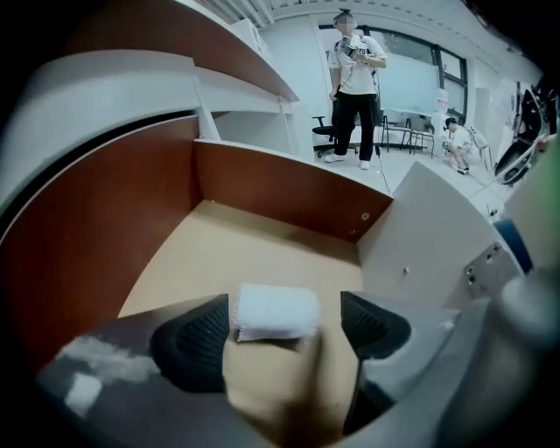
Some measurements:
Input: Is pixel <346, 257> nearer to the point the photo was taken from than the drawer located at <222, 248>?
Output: Nope.
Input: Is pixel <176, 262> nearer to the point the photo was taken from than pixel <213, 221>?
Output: Yep.
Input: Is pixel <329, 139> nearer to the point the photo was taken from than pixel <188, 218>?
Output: Nope.
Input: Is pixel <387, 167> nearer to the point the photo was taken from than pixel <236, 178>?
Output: Nope.
